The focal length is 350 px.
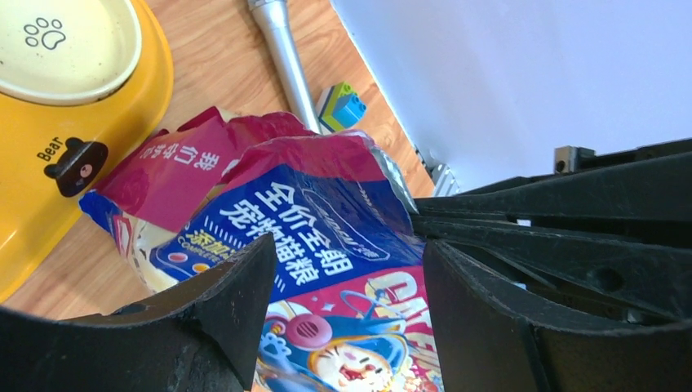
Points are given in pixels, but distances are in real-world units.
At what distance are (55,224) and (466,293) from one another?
1.111 feet

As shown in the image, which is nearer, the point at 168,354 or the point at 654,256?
the point at 168,354

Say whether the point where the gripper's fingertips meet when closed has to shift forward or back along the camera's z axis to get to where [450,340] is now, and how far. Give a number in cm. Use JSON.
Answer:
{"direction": "back", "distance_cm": 4.1}

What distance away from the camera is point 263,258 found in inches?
4.98

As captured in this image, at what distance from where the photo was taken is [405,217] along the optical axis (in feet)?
0.472

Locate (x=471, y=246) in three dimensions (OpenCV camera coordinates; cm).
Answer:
(4.6, 1.8, 13.7)

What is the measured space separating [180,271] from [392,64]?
566 millimetres

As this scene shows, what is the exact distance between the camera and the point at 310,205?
16.3cm

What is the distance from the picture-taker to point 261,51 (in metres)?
0.461

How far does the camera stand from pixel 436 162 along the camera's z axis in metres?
0.797

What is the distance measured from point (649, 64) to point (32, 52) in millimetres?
695

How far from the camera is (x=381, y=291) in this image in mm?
193

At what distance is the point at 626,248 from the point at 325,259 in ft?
0.410

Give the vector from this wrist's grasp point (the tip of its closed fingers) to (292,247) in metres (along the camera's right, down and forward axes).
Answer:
(-0.030, 0.008, 0.034)

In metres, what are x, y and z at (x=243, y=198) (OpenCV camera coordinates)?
(-0.054, 0.000, 0.175)

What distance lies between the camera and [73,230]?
312 mm

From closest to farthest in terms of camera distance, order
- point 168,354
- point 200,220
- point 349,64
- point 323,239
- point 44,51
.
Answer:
point 168,354 < point 323,239 < point 200,220 < point 44,51 < point 349,64

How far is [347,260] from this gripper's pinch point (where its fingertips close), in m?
0.033

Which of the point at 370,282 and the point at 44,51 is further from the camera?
the point at 44,51

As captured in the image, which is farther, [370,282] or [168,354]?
[370,282]

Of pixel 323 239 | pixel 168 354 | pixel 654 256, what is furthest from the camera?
pixel 323 239

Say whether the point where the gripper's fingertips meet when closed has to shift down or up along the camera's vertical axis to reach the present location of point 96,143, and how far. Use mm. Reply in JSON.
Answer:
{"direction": "up", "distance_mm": 65}

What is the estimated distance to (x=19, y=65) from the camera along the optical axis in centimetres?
26.9

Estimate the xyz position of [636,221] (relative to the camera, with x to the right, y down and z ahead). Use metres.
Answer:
(0.091, 0.007, 0.111)

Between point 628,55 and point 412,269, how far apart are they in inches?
20.64

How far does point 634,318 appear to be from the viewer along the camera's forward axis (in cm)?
12.2

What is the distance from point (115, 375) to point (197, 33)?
0.435 metres
